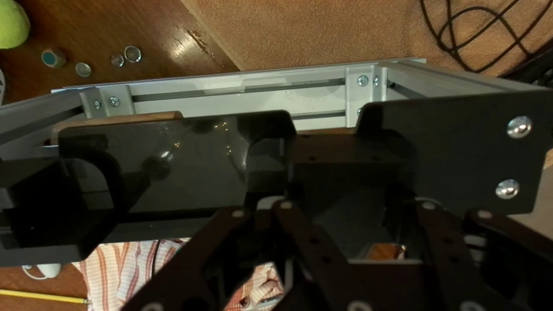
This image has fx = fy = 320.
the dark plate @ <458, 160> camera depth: 7.5 in
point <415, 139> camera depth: 7.3 in
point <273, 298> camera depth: 21.2 in
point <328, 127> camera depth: 16.7 in
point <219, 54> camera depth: 16.7 in
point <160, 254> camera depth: 19.1 in
